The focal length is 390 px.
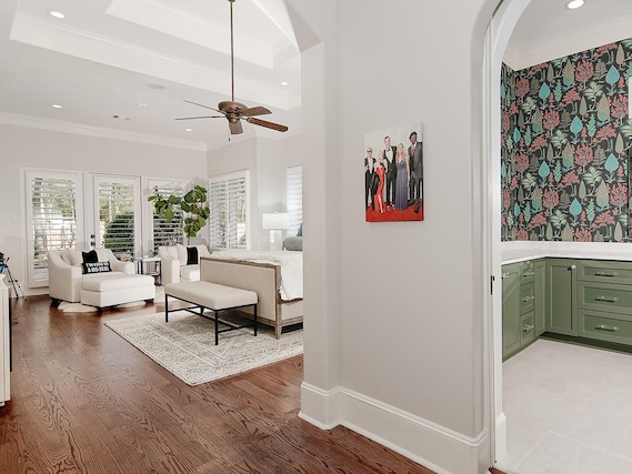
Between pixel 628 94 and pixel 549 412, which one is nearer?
pixel 549 412

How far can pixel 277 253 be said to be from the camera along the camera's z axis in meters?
4.69

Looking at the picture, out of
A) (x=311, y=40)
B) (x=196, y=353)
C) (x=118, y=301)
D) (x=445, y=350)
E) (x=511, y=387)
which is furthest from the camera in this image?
(x=118, y=301)

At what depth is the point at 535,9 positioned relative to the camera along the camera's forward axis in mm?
3644

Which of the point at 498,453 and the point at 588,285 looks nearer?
the point at 498,453

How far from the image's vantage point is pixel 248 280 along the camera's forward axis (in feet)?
14.1

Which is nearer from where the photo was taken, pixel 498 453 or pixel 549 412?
pixel 498 453

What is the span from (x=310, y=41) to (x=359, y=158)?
742 millimetres

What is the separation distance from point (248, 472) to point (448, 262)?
1362mm

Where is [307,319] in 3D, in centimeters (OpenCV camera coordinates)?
(-6, 51, 242)

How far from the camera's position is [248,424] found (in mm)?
2295

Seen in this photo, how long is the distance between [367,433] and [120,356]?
7.92 feet

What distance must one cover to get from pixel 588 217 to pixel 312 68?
11.7ft

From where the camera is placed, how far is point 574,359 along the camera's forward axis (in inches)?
139

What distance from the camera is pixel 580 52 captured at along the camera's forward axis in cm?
420

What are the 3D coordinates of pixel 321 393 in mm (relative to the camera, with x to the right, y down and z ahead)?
(30, 914, 2299)

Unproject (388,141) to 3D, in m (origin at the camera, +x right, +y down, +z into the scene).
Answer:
(0.37, -0.50, 2.06)

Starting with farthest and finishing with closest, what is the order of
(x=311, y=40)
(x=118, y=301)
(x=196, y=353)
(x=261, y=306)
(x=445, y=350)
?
(x=118, y=301)
(x=261, y=306)
(x=196, y=353)
(x=311, y=40)
(x=445, y=350)

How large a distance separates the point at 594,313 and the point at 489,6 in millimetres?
3263

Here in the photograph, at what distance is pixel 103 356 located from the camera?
11.4 feet

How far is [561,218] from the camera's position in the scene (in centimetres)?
442

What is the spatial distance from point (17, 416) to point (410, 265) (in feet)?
8.29

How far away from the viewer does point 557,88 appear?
4392mm
